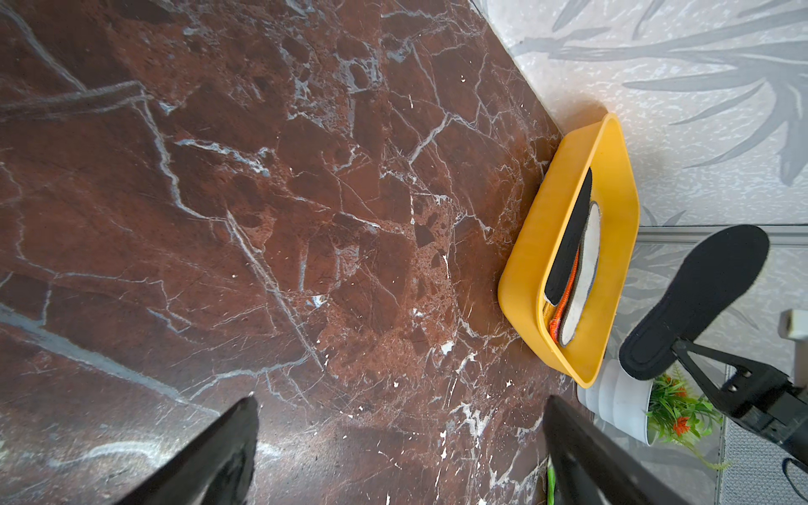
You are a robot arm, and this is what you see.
**For alignment with the yellow box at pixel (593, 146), how should the TCP move sideways and vertically in the tool frame? [mm] Tell me briefly.**
That's 262 mm right and 33 mm up.

**Give the along-axis distance from the fingertip plane to the yellow box. [mm] Tell me briefly.**
The yellow box is 344 mm ahead.

